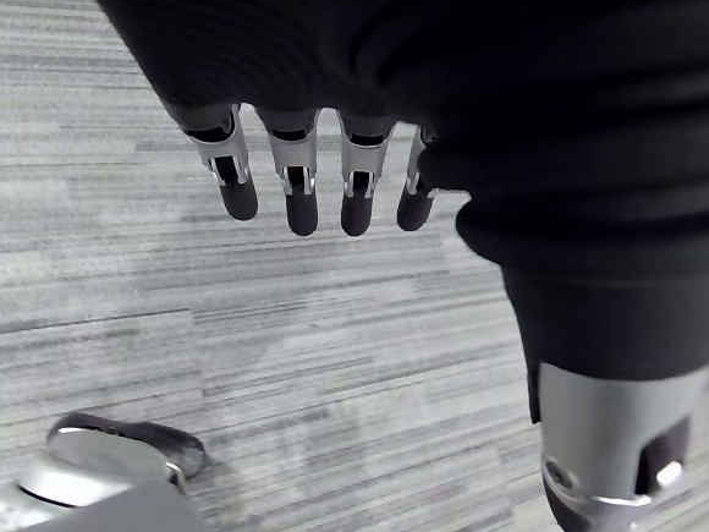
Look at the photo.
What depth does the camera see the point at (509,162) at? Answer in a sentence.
Seen from the camera, the point at (509,162) lies at a depth of 2.6 inches.

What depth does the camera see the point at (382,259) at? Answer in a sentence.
Seen from the camera, the point at (382,259) lies at a depth of 25.5 inches.

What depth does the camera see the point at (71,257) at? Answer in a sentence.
Seen from the camera, the point at (71,257) lies at a depth of 20.5 inches.

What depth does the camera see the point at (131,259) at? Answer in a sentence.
Seen from the camera, the point at (131,259) lies at a depth of 21.3 inches.

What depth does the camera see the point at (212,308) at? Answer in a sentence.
Seen from the camera, the point at (212,308) lies at a depth of 21.6 inches.

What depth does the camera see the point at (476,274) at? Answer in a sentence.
Seen from the camera, the point at (476,274) lies at a depth of 27.3 inches.

